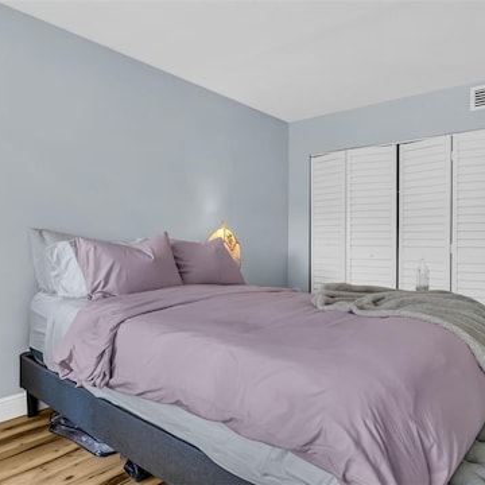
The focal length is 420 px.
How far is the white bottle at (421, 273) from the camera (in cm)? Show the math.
Edge pixels: (422, 259), (422, 290)
Real size ~ 29.2 cm
Apparent size = 290 - 259 = 31 px
Distance from the camera = focal length * real size / apparent size = 420 * 29.2 / 31 = 395.6 cm
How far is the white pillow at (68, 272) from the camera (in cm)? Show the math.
Edge pixels: (59, 241), (73, 298)
Real size ~ 33.3 cm
Apparent size = sqrt((73 - 59)**2 + (298 - 241)**2) = 59 px
Distance from the camera = focal length * real size / apparent size = 420 * 33.3 / 59 = 237.1 cm
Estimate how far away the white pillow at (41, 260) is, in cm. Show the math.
Edge pixels: (51, 229), (51, 292)
Real size ~ 37.8 cm
Apparent size = 292 - 229 = 63 px
Distance from the camera = focal length * real size / apparent size = 420 * 37.8 / 63 = 252.0 cm
